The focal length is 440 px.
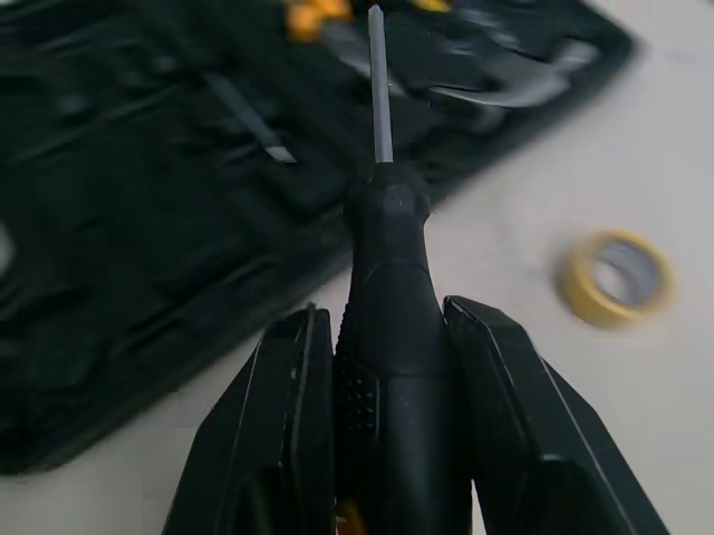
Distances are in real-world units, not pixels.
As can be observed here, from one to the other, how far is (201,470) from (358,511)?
0.084ft

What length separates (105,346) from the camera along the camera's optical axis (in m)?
0.173

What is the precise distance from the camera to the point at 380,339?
7.6 cm

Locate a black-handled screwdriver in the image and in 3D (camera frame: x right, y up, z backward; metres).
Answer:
[386,279], at (0.006, -0.002, -0.085)

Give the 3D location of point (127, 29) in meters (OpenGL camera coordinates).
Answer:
(-0.128, 0.133, -0.243)

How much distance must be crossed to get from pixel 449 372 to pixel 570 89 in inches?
9.48

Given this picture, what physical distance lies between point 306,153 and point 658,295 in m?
0.184

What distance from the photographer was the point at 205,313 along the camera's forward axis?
18.0 cm

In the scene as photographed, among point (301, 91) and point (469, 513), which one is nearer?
point (469, 513)

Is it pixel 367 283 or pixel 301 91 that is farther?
pixel 301 91

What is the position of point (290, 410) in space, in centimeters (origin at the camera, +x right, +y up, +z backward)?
(-0.9, -2.0, -6.1)

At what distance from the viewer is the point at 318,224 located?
19.9cm

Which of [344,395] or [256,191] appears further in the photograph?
[256,191]

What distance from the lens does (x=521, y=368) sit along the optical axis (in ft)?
0.212

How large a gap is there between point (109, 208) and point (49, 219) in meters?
0.026

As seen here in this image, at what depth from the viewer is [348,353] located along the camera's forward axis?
0.079m

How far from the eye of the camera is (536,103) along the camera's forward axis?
24.3 centimetres

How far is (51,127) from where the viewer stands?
216mm
